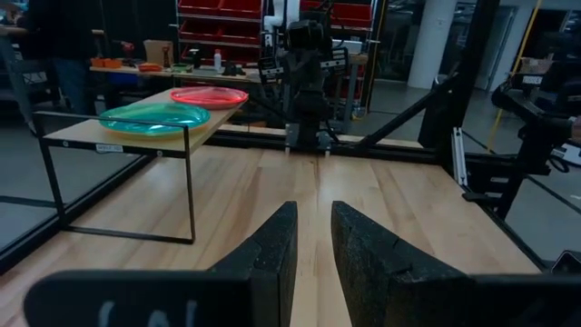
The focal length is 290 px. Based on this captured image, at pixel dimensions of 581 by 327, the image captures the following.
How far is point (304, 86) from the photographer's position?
730 mm

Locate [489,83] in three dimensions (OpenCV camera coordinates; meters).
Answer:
(3.283, -1.391, 4.843)

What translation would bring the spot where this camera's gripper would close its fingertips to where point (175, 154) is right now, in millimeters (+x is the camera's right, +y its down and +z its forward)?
(-162, -35, 273)

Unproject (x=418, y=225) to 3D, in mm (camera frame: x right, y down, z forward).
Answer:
(225, 105, 524)

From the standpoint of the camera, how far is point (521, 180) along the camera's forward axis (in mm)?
788

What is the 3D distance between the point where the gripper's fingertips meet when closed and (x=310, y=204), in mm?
458

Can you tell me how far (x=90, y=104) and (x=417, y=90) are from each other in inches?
182.11

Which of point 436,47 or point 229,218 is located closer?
point 229,218

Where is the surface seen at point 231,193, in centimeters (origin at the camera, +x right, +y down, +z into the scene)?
(-12.1, 5.3, 57.8)

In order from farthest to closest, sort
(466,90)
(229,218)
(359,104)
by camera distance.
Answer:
(359,104)
(466,90)
(229,218)

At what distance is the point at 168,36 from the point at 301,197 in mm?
3589

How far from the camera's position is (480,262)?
44.7cm

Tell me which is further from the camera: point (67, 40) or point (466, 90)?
point (67, 40)

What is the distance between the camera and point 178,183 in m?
0.596

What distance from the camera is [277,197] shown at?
577mm

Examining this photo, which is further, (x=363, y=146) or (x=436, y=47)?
(x=436, y=47)

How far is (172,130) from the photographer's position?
15.55 inches

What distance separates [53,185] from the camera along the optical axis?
1.374 ft

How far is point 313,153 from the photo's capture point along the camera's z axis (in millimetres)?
804

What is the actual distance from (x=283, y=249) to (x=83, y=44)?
3388 millimetres

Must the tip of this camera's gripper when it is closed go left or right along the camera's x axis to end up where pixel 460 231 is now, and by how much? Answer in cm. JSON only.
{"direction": "right", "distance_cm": 28.9}

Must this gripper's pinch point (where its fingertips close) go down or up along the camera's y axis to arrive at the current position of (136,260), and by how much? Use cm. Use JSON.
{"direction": "down", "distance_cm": 10.8}

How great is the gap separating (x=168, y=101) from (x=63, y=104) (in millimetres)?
3271

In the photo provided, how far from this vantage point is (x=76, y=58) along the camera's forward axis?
2.628 metres

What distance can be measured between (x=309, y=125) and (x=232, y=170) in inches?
9.50

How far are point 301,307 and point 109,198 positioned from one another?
402 mm

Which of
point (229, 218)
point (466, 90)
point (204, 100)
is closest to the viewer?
point (229, 218)
